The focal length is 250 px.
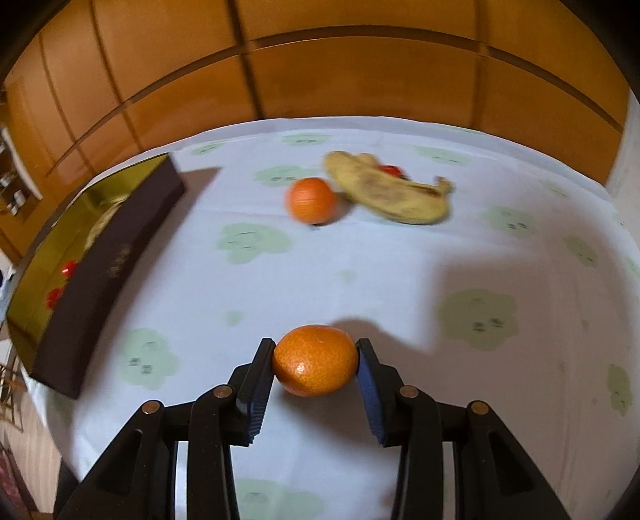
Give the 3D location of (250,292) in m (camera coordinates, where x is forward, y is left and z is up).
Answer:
(0.164, 0.044, -0.009)

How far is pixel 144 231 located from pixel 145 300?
0.267ft

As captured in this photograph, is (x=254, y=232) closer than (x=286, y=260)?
No

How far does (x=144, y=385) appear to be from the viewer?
128 millimetres

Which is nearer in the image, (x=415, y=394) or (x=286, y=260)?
(x=415, y=394)

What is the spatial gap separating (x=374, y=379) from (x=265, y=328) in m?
0.080

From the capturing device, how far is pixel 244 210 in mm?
220

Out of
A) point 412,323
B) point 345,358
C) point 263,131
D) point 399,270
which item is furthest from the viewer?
point 263,131

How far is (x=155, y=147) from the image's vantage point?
0.470 m

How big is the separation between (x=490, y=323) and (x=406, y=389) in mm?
94

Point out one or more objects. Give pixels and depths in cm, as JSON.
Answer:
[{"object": "box", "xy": [108, 260], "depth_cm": 16.1}, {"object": "mandarin", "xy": [315, 360], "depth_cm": 10.0}, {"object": "small red fruit", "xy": [390, 170], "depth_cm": 19.3}]

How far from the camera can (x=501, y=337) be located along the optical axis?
0.395 feet

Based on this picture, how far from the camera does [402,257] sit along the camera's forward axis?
0.545ft

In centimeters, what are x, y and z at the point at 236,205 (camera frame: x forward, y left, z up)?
(22.6, 7.7, 7.3)

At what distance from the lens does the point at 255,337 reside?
144 mm

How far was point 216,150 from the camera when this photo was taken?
1.057 ft

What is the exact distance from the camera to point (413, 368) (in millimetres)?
121

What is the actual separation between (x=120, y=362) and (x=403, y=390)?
192 mm
